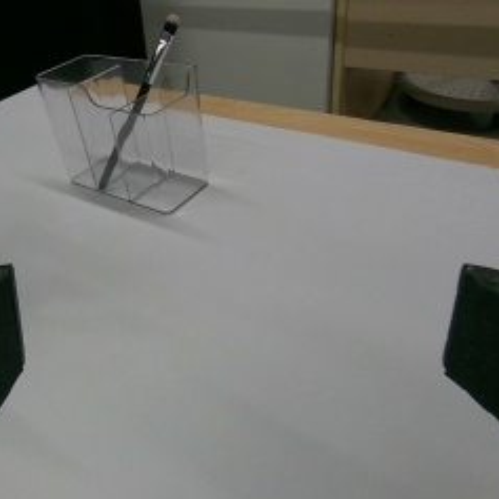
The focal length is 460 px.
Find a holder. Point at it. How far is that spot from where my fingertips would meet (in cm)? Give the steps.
Where the fingertips would meet: at (227, 278), depth ≈ 11.2 cm
Holder: at (146, 167), depth ≈ 35.0 cm
Ahead = object depth - fingertip depth = 35.0 - 11.2 = 23.8 cm
Right of the fingertips ≈ -4.3 cm
Down from the fingertips ≈ -7.1 cm
Straight-line distance = √(ahead² + right² + down²) = √(23.8² + (-4.3)² + (-7.1)²) = 25.2 cm
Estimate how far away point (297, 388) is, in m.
0.234
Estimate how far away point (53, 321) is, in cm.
29.2
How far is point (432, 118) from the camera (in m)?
1.772
